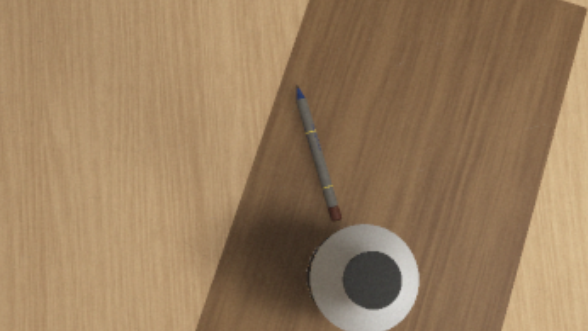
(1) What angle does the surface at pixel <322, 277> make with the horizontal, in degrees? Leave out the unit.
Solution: 56
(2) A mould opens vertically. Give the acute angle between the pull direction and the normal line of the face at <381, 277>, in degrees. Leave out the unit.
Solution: 0
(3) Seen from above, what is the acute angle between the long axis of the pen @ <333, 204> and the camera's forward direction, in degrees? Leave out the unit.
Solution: 20
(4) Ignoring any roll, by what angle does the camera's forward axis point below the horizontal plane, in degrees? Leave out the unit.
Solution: 82
